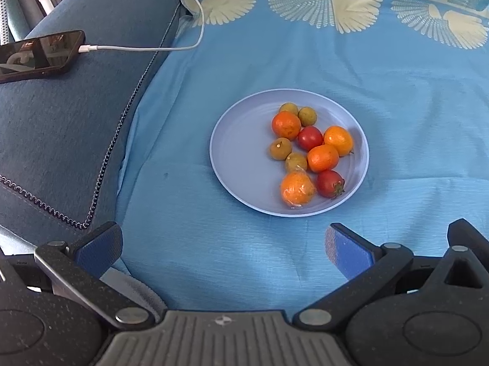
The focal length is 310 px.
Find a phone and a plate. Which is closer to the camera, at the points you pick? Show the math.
Phone: pixel (51, 54), depth: about 32.1 cm
Plate: pixel (242, 135), depth: about 41.1 cm
Depths: 32.1 < 41.1
Closer: phone
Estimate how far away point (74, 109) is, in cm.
32.4
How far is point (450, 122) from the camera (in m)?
0.39
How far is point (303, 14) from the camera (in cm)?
58.0
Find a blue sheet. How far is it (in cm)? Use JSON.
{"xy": [468, 133], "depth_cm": 37.2}
